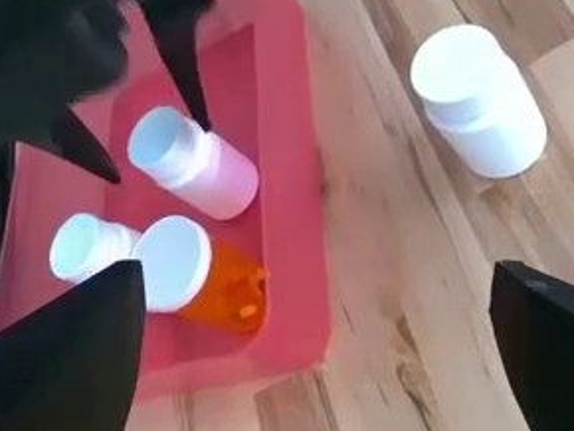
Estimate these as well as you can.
Input: What's the white bottle at pixel (481, 111)'s width, in inches? Return JSON.
Output: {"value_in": 1.5}
Input: How much distance separates the camera from the red basket, in inches? Return JSON.
Output: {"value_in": 13.3}
